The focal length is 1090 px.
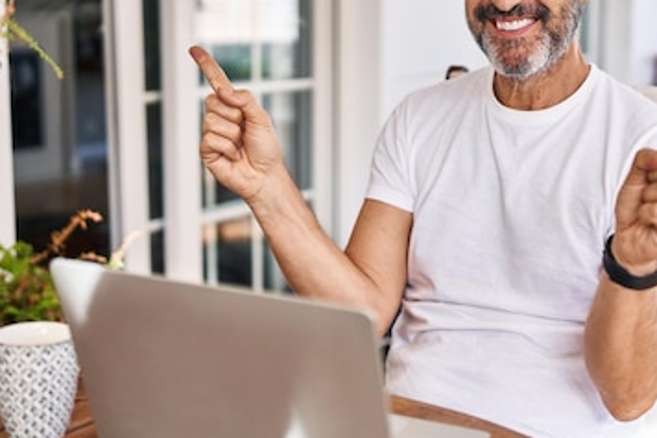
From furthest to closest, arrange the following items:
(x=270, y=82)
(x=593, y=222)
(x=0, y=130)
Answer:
1. (x=270, y=82)
2. (x=0, y=130)
3. (x=593, y=222)

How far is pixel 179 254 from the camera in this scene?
283 centimetres

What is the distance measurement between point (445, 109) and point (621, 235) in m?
0.53

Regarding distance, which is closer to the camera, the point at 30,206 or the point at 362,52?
the point at 362,52

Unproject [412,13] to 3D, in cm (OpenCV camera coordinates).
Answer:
(26, -62, 328)

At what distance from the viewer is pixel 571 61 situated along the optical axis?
149cm

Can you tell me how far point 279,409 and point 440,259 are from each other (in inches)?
26.2

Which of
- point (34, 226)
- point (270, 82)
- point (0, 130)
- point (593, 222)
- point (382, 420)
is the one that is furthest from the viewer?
point (34, 226)

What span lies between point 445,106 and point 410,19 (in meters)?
1.74

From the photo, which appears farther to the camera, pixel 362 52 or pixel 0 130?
pixel 362 52

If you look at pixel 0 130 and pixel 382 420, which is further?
pixel 0 130

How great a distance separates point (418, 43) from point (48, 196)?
202 centimetres

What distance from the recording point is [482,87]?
5.18 feet

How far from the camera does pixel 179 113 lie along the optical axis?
2754 millimetres

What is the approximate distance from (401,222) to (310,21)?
1705mm

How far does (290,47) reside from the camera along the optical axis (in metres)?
3.12

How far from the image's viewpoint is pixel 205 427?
3.05 ft

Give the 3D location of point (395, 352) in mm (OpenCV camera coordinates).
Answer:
(95, 186, 1524)

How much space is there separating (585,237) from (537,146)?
0.15 m

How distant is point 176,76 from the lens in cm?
273

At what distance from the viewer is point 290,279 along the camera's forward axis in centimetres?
147

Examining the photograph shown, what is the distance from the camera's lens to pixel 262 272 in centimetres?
322

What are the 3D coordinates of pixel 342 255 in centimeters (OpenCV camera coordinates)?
(2, 5, 150)
